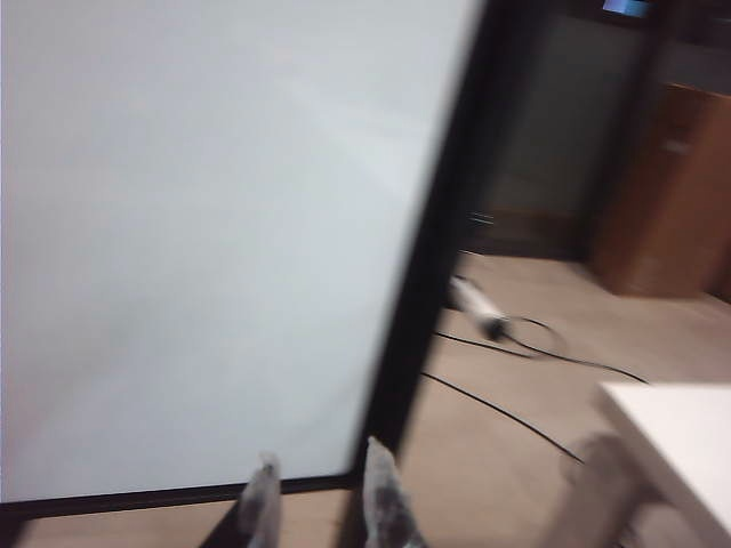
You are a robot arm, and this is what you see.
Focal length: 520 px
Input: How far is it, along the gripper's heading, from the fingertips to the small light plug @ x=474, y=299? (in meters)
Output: approximately 0.208 m
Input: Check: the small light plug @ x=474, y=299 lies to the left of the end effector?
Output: no
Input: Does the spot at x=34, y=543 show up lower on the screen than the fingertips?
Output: yes
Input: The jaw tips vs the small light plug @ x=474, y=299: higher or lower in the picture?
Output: lower
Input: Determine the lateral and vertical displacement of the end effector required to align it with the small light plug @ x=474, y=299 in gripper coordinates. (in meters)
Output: 0.069 m right, 0.103 m down
